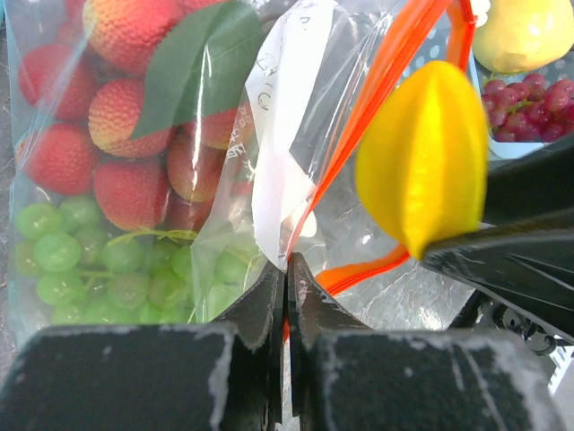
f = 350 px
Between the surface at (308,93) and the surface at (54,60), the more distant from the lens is the surface at (54,60).
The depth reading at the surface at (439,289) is 30.9 centimetres.
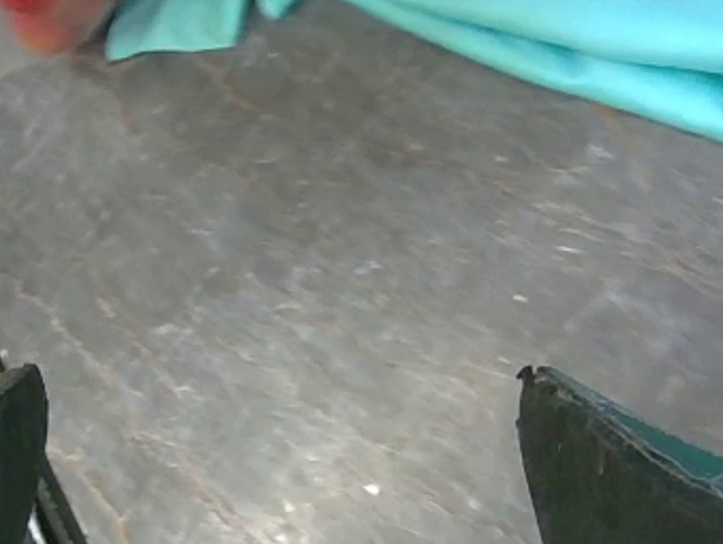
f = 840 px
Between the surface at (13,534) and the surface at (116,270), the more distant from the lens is the surface at (116,270).
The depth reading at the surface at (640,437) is 11.2 centimetres.
